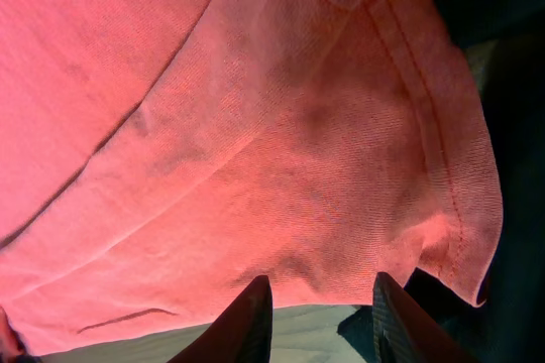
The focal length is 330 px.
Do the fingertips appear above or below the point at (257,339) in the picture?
Above.
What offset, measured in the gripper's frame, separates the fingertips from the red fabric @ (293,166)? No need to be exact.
Left: 1 cm, up: 2 cm, forward: 5 cm.
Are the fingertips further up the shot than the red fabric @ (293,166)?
No.
